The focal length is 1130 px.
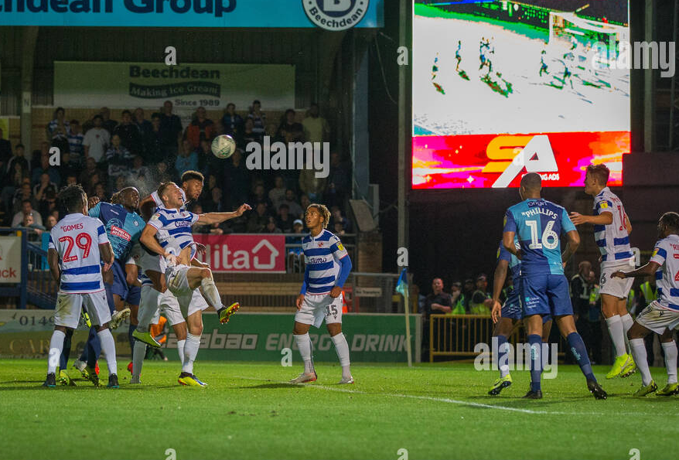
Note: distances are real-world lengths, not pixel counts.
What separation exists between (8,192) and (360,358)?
9945 millimetres

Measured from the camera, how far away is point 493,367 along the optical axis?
21.2m

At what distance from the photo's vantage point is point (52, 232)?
12.2 metres

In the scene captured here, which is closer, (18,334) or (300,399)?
(300,399)

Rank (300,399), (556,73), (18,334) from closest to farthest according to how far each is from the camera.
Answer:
1. (300,399)
2. (18,334)
3. (556,73)

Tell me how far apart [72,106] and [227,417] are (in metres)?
24.5

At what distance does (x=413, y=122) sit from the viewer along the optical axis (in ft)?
91.2

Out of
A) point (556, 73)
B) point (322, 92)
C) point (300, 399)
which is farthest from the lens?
point (322, 92)

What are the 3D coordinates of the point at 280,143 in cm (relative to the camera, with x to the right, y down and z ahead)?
(-147, -214, 2792)

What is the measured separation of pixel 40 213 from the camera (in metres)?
26.2

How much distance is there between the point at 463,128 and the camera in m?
27.6

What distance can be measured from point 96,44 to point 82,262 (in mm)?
22048

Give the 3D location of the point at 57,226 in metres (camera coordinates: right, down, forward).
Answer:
(-3.03, -0.04, 12.06)

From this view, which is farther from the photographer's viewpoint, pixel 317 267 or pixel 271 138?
pixel 271 138

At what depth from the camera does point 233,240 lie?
24.9 meters

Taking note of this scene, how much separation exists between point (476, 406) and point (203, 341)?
12.6 m

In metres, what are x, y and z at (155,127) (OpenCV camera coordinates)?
(-4.63, -2.59, 28.30)

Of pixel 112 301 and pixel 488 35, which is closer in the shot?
pixel 112 301

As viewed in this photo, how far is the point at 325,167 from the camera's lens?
2895cm

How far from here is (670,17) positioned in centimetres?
3164

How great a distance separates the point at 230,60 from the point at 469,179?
9197 millimetres

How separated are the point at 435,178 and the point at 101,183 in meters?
8.09

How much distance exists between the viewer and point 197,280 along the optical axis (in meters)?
12.9
